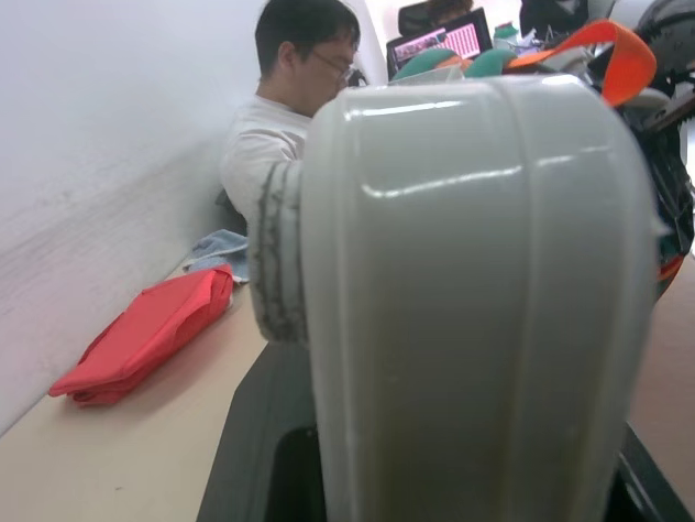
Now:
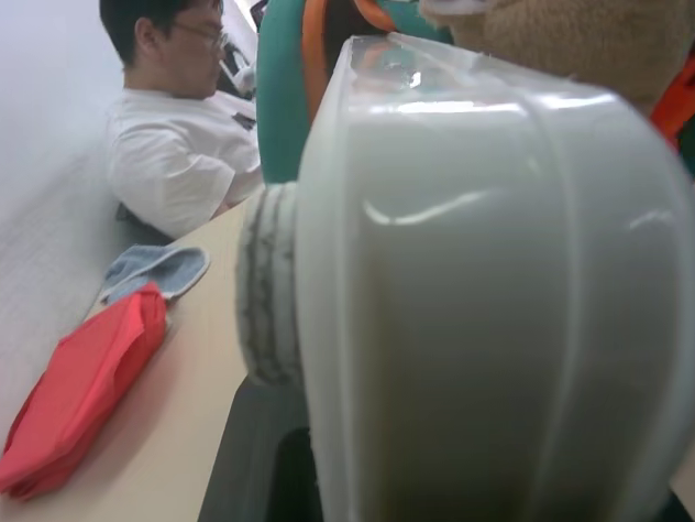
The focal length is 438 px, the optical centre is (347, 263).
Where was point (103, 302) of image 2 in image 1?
[185, 269]
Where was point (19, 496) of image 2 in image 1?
[80, 401]
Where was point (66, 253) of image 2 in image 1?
[168, 220]
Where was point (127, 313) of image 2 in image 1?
[200, 283]
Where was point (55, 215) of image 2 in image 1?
[170, 186]
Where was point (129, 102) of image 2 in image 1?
[255, 108]
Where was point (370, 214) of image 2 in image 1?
moved
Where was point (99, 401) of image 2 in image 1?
[159, 347]
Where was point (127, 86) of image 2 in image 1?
[258, 93]
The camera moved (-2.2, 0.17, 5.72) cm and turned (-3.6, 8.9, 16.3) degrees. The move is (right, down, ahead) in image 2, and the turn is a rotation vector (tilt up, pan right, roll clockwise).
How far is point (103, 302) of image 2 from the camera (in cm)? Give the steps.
In image 1: (185, 269)
Lens distortion: small
Without the rotation = (185, 269) rotated by (3.6, -8.9, -16.3) degrees = (109, 300)
Parallax in x = 109 - 103 = 6 px, too small to triangulate
Estimated depth: about 69.1 cm
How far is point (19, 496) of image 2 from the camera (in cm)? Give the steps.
In image 1: (80, 401)
Lens distortion: small
Without the rotation = (80, 401) rotated by (3.6, -8.9, -16.3) degrees = (38, 469)
Parallax in y = 469 - 496 = -27 px
Pixels from centre = 469 - 263 = 206 px
Depth = (focal length * move down - pixels from centre * move ahead) / parallax = (438 * 0.17 - 206 * 5.72) / (-27) = (74.46 - 1178.32) / (-27) = -1103.86 / (-27) = 40.9 cm
